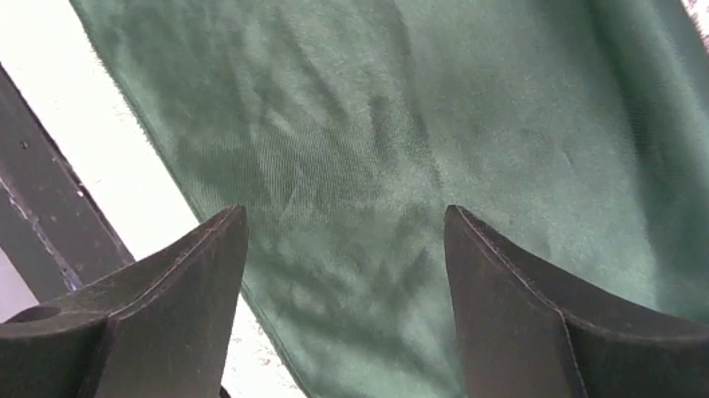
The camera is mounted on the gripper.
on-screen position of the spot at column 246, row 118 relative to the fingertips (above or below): Above.
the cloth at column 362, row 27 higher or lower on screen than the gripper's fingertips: Higher.
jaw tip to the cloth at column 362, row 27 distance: 9.1 centimetres.
